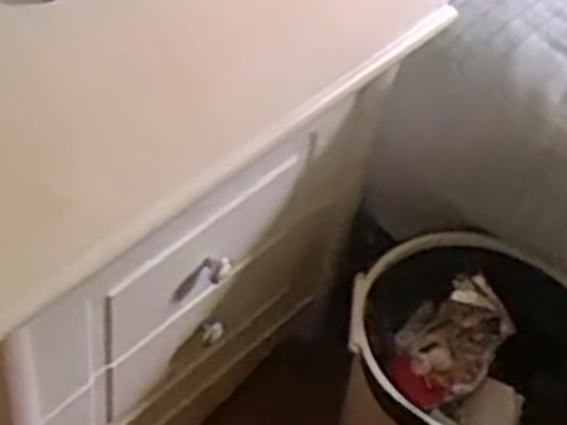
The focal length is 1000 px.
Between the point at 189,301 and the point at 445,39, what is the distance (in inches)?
13.30

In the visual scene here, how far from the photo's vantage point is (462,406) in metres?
1.03

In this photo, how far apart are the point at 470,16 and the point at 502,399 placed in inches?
15.10

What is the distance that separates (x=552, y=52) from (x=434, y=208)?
0.18m

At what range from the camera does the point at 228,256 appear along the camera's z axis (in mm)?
932

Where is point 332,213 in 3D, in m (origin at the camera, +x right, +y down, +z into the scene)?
(0.052, 0.001, 1.058)

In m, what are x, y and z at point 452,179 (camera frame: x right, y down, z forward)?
(0.159, -0.031, 0.958)

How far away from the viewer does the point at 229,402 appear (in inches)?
44.45

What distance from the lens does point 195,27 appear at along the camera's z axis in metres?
0.91

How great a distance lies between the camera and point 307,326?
3.748ft

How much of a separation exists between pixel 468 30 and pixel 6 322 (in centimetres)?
52.2

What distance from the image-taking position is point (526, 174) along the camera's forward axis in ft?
3.03

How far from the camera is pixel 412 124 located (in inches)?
36.58

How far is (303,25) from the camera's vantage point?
3.043ft

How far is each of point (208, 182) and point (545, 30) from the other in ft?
1.34

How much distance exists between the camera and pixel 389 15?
36.89 inches

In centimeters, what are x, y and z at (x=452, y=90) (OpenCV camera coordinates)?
(15.3, -11.0, 92.3)

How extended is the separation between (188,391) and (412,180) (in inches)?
12.95
